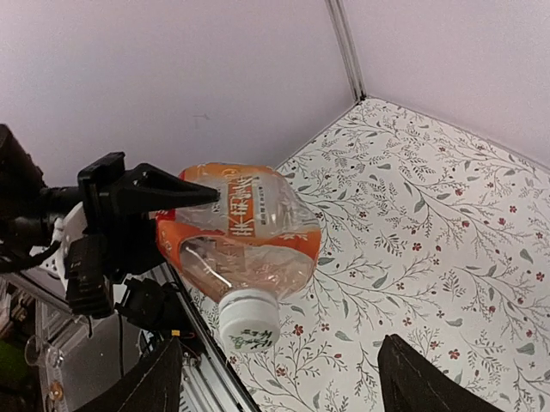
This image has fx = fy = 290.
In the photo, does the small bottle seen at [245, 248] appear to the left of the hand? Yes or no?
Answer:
Yes
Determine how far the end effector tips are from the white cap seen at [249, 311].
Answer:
Roughly 0.036 m
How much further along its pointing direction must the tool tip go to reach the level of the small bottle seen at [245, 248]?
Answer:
Roughly 0.089 m
